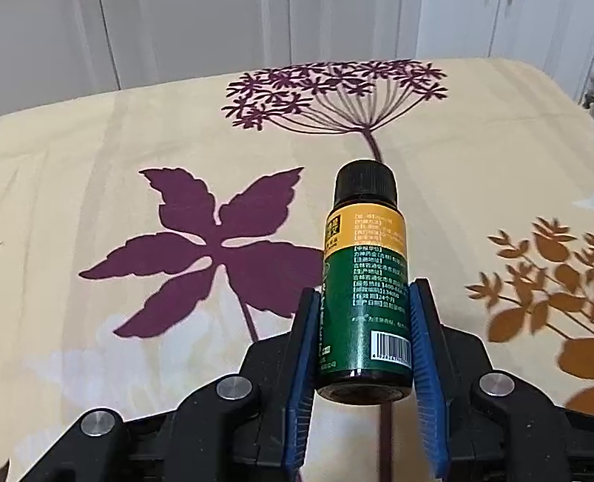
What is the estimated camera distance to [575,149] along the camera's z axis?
0.26 metres

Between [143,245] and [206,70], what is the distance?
0.93 metres

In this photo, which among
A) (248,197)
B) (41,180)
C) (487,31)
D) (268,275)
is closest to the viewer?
(268,275)

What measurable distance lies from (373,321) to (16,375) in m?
0.17

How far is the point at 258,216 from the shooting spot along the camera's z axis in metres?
0.24

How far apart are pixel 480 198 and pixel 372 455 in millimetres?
151

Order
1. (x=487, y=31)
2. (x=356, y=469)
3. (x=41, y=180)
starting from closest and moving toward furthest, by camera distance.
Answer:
(x=356, y=469)
(x=41, y=180)
(x=487, y=31)

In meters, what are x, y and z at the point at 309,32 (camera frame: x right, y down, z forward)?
(0.021, -0.514, 1.040)

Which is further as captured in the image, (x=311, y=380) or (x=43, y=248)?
(x=43, y=248)

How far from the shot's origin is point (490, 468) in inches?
2.57

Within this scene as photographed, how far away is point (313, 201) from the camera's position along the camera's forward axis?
9.57 inches

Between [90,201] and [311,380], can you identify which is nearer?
[311,380]

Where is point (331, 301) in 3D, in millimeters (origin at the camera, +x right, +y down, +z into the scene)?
(8, 15, 112)

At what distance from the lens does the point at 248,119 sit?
295mm

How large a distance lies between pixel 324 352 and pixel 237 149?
7.70 inches

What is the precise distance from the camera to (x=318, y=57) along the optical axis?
3.617 feet

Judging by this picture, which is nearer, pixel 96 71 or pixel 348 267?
pixel 348 267

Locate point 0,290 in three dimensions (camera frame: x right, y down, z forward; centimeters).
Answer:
(-16.3, 3.1, 20.9)

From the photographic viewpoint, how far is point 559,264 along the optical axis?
19.9cm

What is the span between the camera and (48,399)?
16.9 centimetres

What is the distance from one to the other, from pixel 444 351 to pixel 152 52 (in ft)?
3.49

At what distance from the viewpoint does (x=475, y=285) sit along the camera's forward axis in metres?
0.20

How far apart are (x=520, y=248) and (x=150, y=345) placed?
0.598 feet
